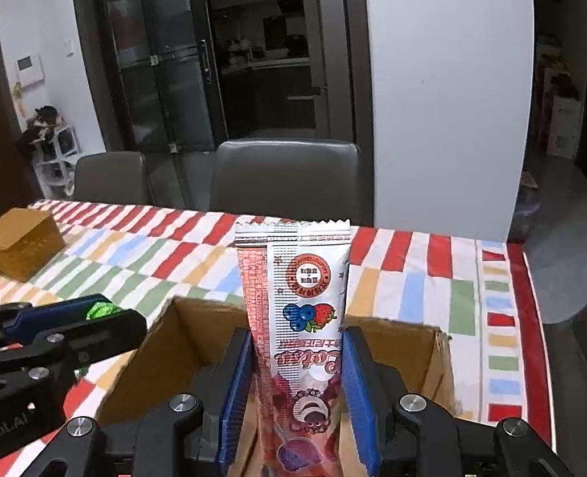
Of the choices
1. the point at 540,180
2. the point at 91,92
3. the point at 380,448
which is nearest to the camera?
the point at 380,448

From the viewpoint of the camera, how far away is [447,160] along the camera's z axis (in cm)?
122.5

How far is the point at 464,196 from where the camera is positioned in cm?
127.5

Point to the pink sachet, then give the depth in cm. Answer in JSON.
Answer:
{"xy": [298, 363], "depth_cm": 11.5}

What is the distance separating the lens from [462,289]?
46.6 centimetres

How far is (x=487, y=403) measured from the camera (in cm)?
31.2

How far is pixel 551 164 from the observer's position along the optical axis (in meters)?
2.474

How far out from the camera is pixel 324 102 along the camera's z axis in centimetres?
155.3

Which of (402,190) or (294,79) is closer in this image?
(402,190)

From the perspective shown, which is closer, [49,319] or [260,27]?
[49,319]

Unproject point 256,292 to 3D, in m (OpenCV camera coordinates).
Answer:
(-0.012, 0.018, 0.116)

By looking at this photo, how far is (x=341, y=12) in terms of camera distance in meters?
1.147

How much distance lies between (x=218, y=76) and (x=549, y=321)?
1876mm

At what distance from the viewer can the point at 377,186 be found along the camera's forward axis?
55.16 inches

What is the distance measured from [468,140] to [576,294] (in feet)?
3.214

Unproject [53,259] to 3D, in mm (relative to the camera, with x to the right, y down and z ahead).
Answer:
(-550, 46, 670)

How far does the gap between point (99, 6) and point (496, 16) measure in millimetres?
1941

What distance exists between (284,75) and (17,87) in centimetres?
243.6
